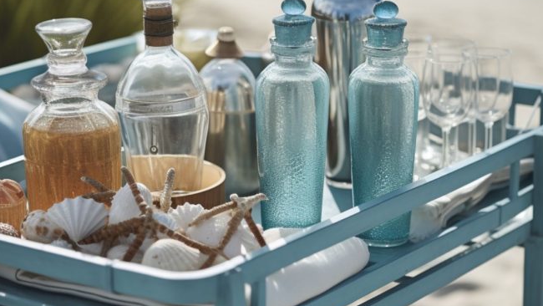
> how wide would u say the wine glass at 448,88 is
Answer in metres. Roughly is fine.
I'd say 0.06 metres.
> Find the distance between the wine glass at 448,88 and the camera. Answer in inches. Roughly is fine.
About 78 inches from the camera.
